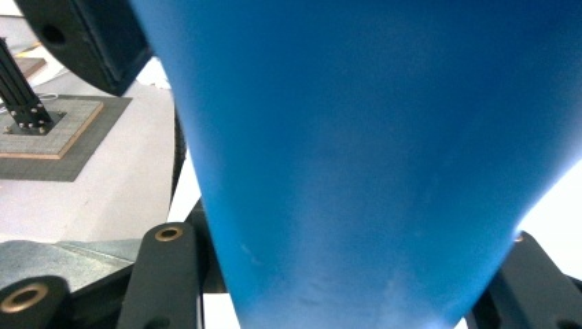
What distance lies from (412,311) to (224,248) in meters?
0.045

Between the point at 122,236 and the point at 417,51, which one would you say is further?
the point at 122,236

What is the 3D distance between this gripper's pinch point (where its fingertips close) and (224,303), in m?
0.150

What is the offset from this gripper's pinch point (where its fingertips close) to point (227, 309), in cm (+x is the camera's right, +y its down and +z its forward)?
(-5.4, 9.6, 9.8)

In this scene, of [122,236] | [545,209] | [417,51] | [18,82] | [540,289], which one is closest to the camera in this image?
[417,51]

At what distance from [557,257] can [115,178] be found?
121.0 cm

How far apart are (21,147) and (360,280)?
149.4 centimetres

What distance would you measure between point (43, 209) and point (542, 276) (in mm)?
1270

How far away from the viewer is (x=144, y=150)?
1217mm

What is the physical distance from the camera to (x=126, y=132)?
4.223 ft

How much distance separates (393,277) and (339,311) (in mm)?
17

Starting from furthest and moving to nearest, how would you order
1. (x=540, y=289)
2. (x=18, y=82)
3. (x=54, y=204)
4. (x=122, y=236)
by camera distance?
(x=18, y=82), (x=54, y=204), (x=122, y=236), (x=540, y=289)

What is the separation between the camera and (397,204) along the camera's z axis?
49 mm

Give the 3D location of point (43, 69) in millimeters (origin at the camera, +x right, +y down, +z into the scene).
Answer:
(-1291, -497, 1546)

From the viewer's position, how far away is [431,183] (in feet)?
0.151

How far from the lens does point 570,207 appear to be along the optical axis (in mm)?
299

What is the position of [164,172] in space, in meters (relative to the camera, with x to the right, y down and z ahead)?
(-0.484, 0.030, 1.139)

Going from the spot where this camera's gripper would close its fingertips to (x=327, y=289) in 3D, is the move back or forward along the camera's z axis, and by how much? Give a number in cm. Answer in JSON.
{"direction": "back", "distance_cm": 4.8}

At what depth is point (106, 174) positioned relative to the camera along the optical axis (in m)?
1.103

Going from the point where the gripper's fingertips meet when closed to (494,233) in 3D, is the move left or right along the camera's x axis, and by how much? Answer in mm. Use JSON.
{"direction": "right", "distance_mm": 28}

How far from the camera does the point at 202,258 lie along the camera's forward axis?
78 mm

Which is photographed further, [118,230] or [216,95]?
[118,230]

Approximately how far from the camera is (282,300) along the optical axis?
68 mm

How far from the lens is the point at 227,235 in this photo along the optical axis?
0.062 metres

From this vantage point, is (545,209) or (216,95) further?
(545,209)

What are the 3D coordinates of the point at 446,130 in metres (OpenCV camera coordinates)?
(0.021, -0.005, 0.041)

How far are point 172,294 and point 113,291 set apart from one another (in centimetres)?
2.2
